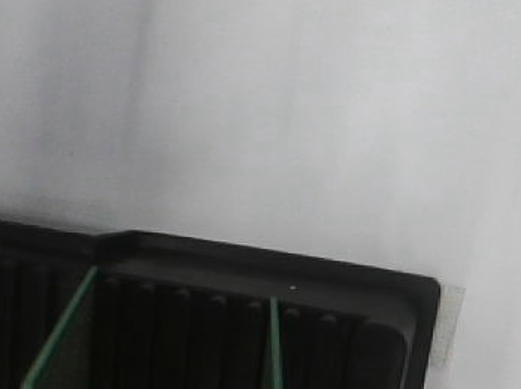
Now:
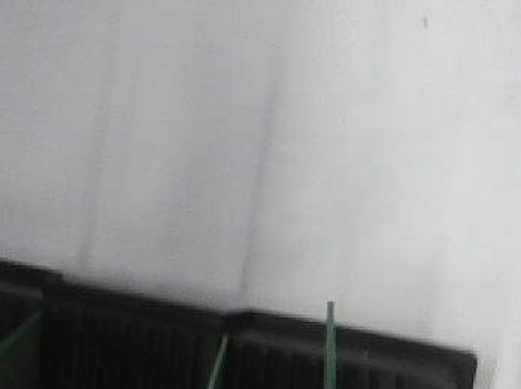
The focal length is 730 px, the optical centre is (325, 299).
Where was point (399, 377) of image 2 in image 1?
[341, 317]
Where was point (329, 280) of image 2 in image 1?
[240, 189]
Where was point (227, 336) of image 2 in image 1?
[94, 269]
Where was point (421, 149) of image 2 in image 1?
[361, 2]
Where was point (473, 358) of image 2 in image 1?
[437, 286]
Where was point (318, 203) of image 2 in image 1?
[221, 82]
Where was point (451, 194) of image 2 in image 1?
[402, 65]
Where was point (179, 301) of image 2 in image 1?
[35, 224]
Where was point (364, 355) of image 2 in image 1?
[291, 288]
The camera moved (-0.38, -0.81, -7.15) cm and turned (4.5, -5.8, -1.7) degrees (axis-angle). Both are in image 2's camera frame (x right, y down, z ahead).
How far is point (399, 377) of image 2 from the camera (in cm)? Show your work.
Same point in image 1: (341, 317)
Lens distortion: small
Corrected for the turn = (341, 317) rotated by (-4.5, 5.8, 1.7) degrees = (414, 377)
Disparity in x = 414 - 399 = 15 px
Pixels from centre = 414 - 325 = 89 px
Depth = (focal length * move right - pixels from centre * move ahead) / disparity = (730 * (-0.38) - 89 * (-7.15)) / 15 = (-277.4 - (-636.35)) / 15 = 358.95 / 15 = 23.9 cm
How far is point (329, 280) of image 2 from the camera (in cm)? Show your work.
Same point in image 1: (240, 189)
Lens distortion: small
Corrected for the turn = (240, 189) rotated by (-4.5, 5.8, 1.7) degrees = (317, 246)
Disparity in y = 246 - 280 = -34 px
Pixels from centre = 246 - 299 = -53 px
Depth = (focal length * move down - pixels from centre * move ahead) / disparity = (730 * (-0.81) - (-53) * (-7.15)) / (-34) = (-591.3 - 378.95) / (-34) = -970.25 / (-34) = 28.5 cm
